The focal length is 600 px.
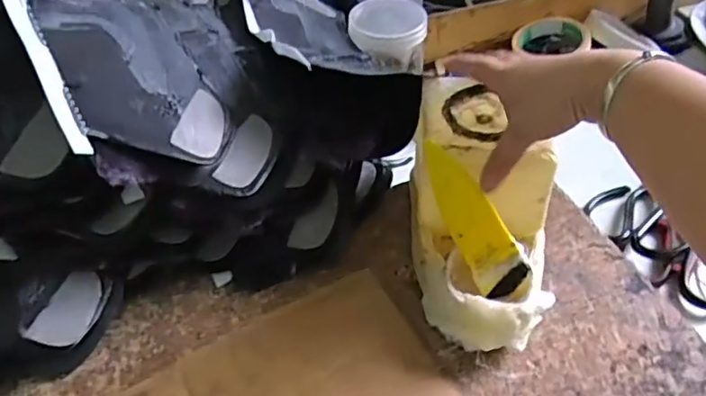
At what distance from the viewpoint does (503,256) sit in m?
0.45

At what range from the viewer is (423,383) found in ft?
1.46

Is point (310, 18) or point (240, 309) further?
point (310, 18)

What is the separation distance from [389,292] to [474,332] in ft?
0.31

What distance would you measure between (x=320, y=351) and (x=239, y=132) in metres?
0.19

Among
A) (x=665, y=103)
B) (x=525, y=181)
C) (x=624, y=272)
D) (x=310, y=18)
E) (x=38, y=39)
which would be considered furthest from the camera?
(x=310, y=18)

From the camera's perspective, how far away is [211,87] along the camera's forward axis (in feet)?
1.64

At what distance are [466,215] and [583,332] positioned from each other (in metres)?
0.14

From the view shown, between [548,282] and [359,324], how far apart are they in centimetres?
17.4

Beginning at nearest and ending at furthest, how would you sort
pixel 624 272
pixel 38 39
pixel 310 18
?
pixel 38 39, pixel 624 272, pixel 310 18

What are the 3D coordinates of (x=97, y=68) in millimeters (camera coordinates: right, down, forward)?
(-185, -94, 432)

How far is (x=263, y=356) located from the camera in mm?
458

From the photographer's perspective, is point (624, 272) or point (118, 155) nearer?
point (118, 155)

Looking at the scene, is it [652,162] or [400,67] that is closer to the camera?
[652,162]

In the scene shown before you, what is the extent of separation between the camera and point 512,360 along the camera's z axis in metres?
0.47

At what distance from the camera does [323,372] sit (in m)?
0.45

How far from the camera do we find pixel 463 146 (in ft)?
1.51

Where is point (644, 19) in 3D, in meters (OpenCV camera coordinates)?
(0.417, -0.256, 0.855)

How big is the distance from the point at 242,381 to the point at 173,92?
22.8 cm

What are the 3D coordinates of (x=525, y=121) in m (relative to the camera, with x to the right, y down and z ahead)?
(0.122, -0.054, 0.421)

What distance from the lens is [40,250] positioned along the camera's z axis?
1.543 feet

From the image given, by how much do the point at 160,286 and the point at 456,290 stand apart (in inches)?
10.22

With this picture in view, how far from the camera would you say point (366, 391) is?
0.44 m
